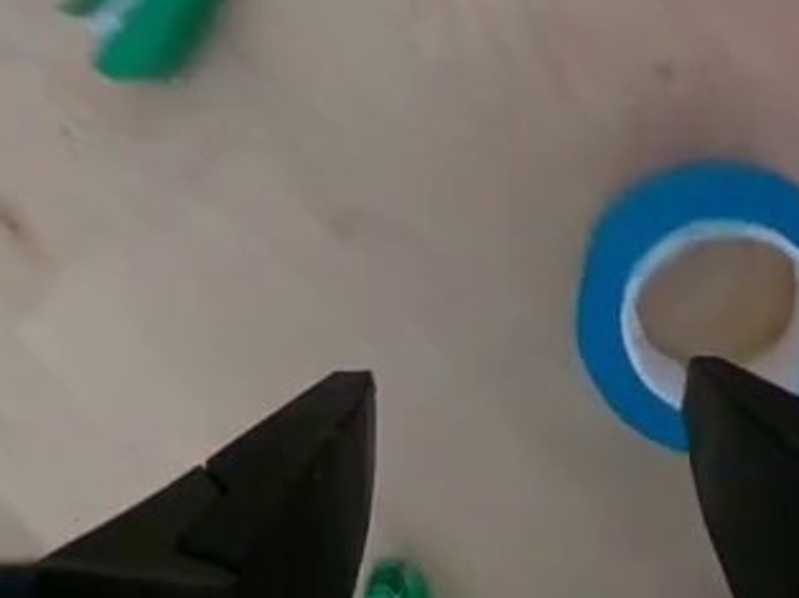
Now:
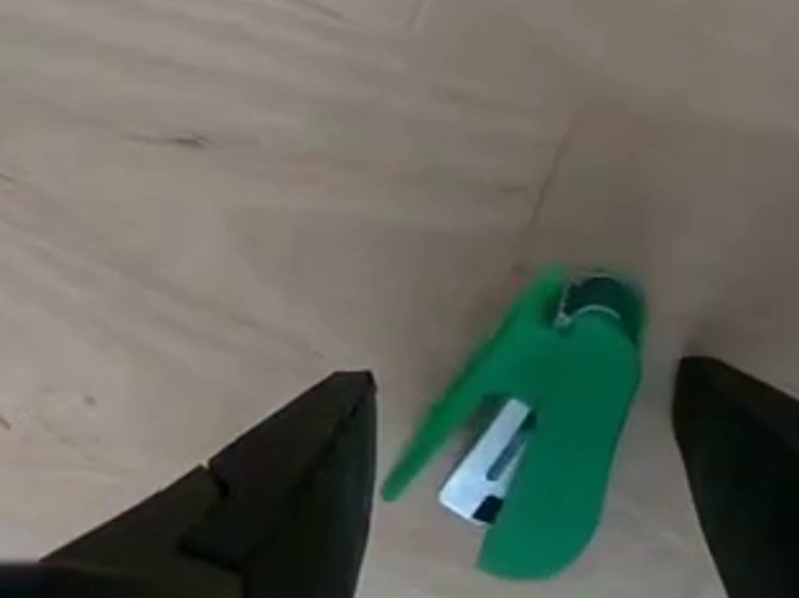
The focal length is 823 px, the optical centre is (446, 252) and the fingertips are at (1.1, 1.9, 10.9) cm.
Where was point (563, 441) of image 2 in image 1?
[155, 5]
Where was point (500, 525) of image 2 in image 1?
[114, 46]
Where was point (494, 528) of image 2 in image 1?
[111, 47]
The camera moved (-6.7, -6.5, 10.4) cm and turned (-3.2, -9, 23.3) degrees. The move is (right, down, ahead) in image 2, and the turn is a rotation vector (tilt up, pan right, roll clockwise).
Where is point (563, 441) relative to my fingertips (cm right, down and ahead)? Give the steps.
Same point in image 1: (155, 5)
Lens distortion: small
With the camera's turn undone = (155, 5) rotated by (3.2, 9, -23.3) degrees = (209, 75)
Shift in y = 75 - 441 = -366 px
Pixels from centre = 75 - 252 = -177 px
Depth = (focal length * move down - pixels from centre * move ahead) / shift = (823 * (-6.5) - (-177) * 10.4) / (-366) = (-5349.5 - (-1840.8)) / (-366) = -3508.7 / (-366) = 9.6 cm
Right of the camera = (x - centre x) * depth / focal length = (563 - 446) * 9.6 / 823 = 1.4 cm
Down from the camera = (y - centre y) * depth / focal length = (441 - 252) * 9.6 / 823 = 2.2 cm
From the fingertips = (right, down, depth) - fingertips = (1.4, 2.2, 9.6) - (1.1, 1.9, 10.9) = (0.3, 0.3, -1.3) cm
Between the fingers? yes
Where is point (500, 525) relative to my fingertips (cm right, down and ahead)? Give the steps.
Same point in image 1: (114, 46)
Lens distortion: small
With the camera's turn undone = (114, 46) rotated by (3.2, 9, -23.3) degrees = (191, 128)
Shift in y = 128 - 525 = -397 px
Pixels from centre = 128 - 252 = -124 px
Depth = (focal length * move down - pixels from centre * move ahead) / shift = (823 * (-6.5) - (-124) * 10.4) / (-397) = (-5349.5 - (-1289.6)) / (-397) = -4059.9 / (-397) = 10.2 cm
Right of the camera = (x - centre x) * depth / focal length = (500 - 446) * 10.2 / 823 = 0.7 cm
Down from the camera = (y - centre y) * depth / focal length = (525 - 252) * 10.2 / 823 = 3.4 cm
From the fingertips = (right, down, depth) - fingertips = (0.7, 3.4, 10.2) - (1.1, 1.9, 10.9) = (-0.4, 1.5, -0.7) cm
Between the fingers? maybe
